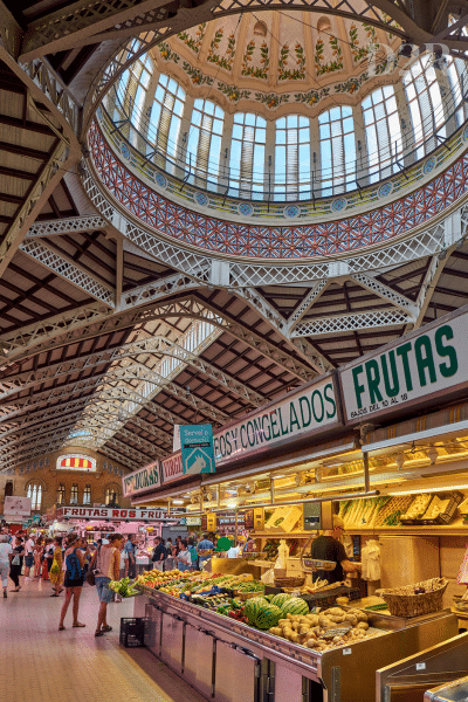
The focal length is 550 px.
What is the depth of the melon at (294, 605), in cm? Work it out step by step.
Edge pixels: (280, 607), (308, 607)
Actual size ≈ 25.3 cm
Apparent size = 308 - 280 = 28 px
Depth = focal length · actual size / apparent size = 550 · 25.3 / 28 = 497.0 cm
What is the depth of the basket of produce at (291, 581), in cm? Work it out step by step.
Edge pixels: (274, 581), (304, 582)
Actual size ≈ 34.5 cm
Apparent size = √((304 - 274)² + (582 - 581)²) = 30 px
Depth = focal length · actual size / apparent size = 550 · 34.5 / 30 = 632.5 cm
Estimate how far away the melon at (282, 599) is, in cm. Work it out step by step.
Edge pixels: (270, 602), (292, 596)
Actual size ≈ 21.5 cm
Apparent size = √((292 - 270)² + (602 - 596)²) = 23 px
Depth = focal length · actual size / apparent size = 550 · 21.5 / 23 = 514.1 cm
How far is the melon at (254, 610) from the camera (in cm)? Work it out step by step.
Edge pixels: (263, 596), (248, 623)
Actual size ≈ 28.4 cm
Apparent size = √((263 - 248)² + (623 - 596)²) = 31 px
Depth = focal length · actual size / apparent size = 550 · 28.4 / 31 = 503.9 cm
